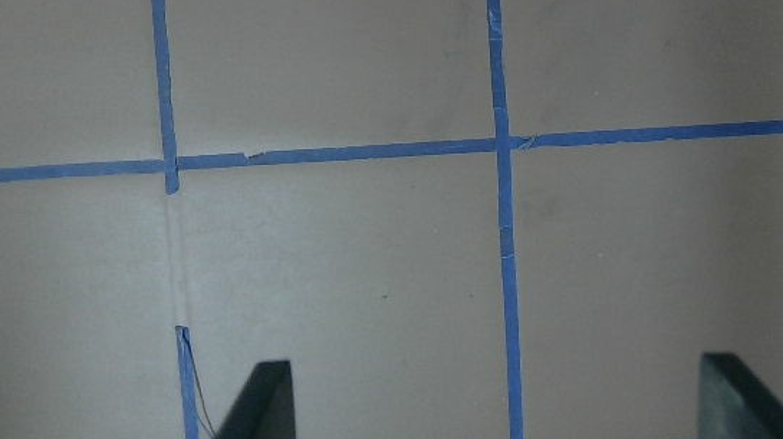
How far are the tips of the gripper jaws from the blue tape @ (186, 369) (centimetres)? 42.1
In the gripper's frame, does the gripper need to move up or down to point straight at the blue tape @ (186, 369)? down
